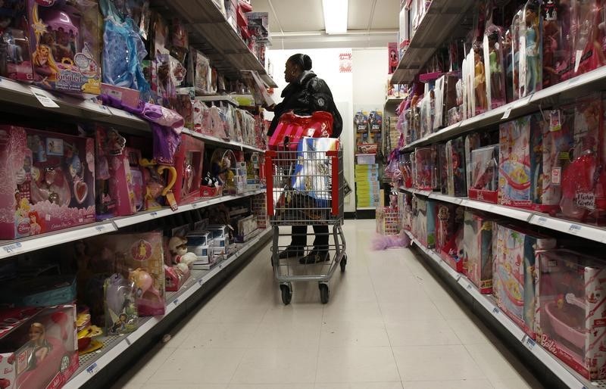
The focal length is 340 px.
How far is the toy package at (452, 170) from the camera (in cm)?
223.6
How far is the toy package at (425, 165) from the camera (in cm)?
299.4
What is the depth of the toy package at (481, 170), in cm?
180.4
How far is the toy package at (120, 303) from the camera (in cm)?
141.7
